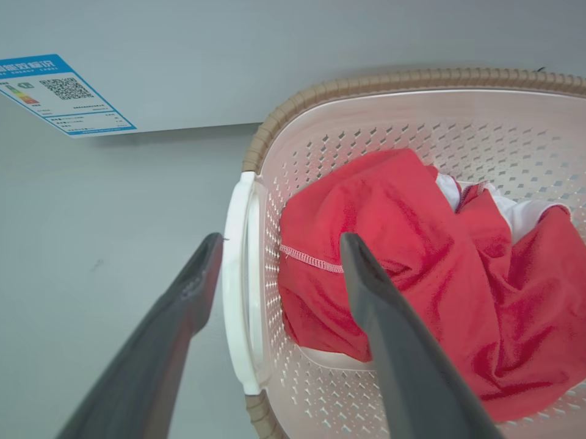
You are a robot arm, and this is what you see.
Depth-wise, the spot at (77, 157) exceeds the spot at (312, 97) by 5 inches.
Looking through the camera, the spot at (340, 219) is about 9 inches away.
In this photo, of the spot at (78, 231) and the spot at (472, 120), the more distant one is the spot at (78, 231).
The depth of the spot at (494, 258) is 9 inches.
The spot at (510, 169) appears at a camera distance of 10 inches.
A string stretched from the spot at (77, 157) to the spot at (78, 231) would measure 3 inches.
